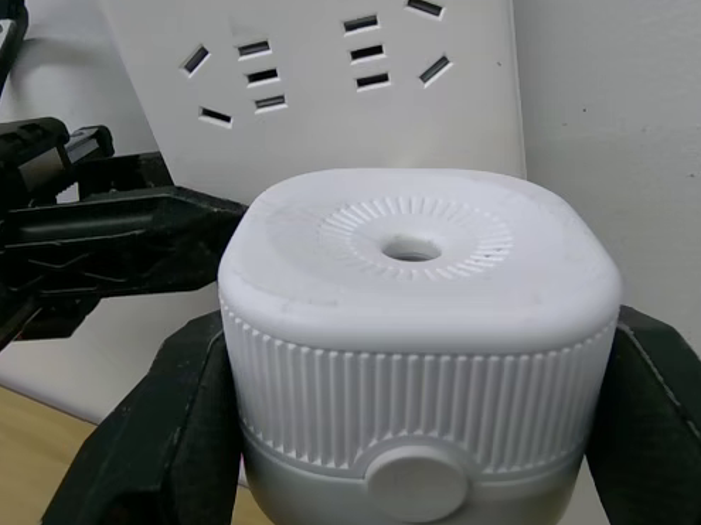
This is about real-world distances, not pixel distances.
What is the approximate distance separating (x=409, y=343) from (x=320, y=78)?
73 mm

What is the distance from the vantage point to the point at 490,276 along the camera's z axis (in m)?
0.073

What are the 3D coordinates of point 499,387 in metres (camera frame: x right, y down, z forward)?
(0.018, 0.015, 0.066)

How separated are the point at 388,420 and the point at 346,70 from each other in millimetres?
76

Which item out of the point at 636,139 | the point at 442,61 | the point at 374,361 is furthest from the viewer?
the point at 636,139

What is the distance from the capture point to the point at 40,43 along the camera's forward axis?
0.256 meters

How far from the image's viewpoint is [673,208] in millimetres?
187

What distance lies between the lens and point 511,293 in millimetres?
69

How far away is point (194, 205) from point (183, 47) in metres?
0.035

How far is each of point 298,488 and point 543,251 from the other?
0.158 feet

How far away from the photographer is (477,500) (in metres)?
0.073

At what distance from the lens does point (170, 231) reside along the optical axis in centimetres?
13.0

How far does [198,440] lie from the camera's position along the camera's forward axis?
67 mm

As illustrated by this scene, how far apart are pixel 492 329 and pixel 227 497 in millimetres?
44

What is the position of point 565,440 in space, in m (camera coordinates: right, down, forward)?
(0.029, 0.024, 0.073)

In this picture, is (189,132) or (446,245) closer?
(446,245)

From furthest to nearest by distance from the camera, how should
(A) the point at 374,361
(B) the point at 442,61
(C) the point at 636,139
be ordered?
(C) the point at 636,139
(B) the point at 442,61
(A) the point at 374,361

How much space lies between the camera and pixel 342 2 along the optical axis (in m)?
0.108

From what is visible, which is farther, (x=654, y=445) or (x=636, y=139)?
(x=636, y=139)

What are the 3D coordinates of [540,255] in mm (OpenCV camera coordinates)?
(27, -1, 78)

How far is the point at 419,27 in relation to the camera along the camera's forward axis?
10.9cm

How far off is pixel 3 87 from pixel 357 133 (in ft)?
0.822
